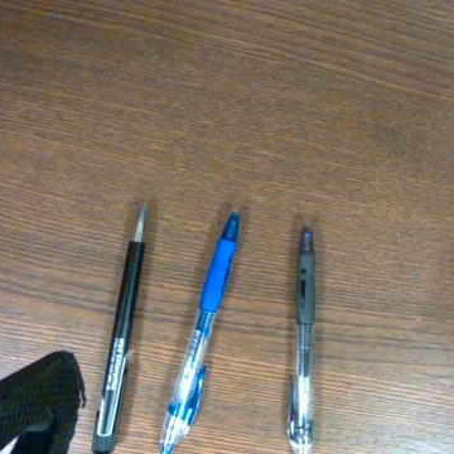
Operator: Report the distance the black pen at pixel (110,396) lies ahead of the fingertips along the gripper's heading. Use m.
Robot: 0.087
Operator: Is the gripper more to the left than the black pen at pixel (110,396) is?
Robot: no
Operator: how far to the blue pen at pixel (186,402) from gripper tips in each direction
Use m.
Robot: left by 0.055; down by 0.114; forward by 0.089
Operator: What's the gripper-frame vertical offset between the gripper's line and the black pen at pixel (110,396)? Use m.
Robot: down by 0.107
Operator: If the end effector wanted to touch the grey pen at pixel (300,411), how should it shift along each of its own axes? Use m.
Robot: right by 0.009; down by 0.123; forward by 0.092
